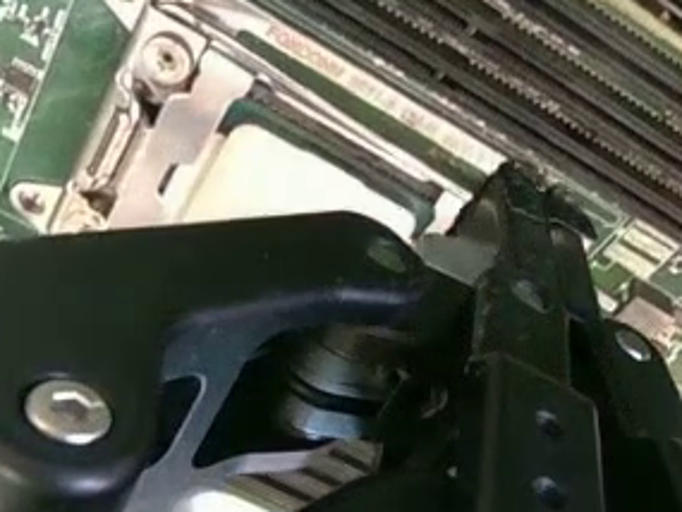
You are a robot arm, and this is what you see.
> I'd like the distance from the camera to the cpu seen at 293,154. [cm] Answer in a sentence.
The camera sees the cpu seen at 293,154 at a depth of 17.5 centimeters.
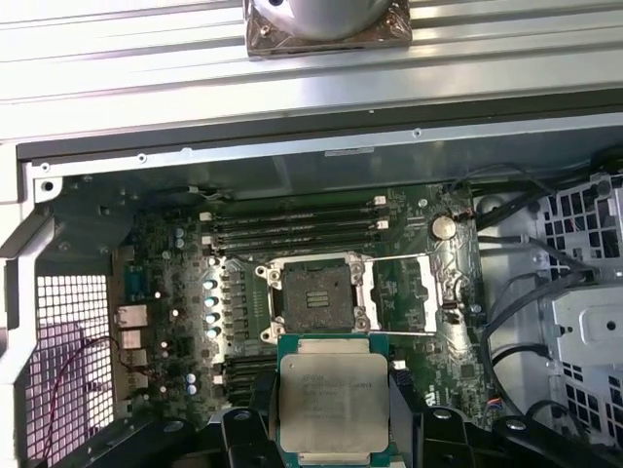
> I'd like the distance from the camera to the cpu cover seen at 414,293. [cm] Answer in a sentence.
The camera sees the cpu cover seen at 414,293 at a depth of 33.2 centimeters.
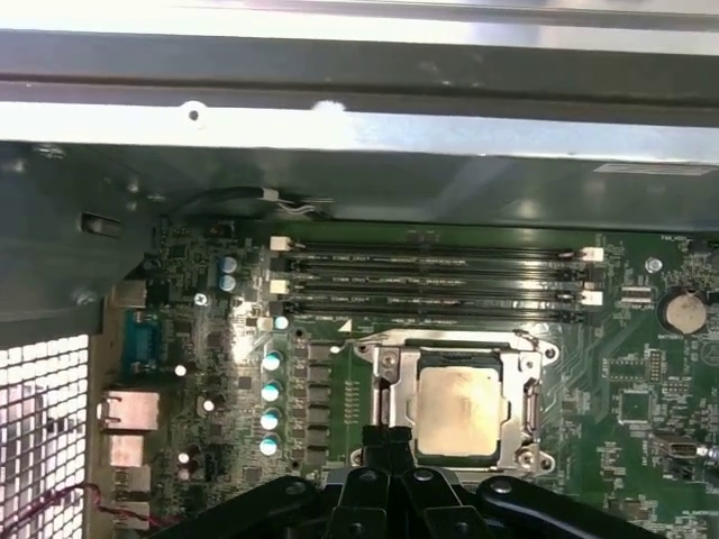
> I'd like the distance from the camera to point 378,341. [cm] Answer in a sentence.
The camera sees point 378,341 at a depth of 22.2 centimeters.
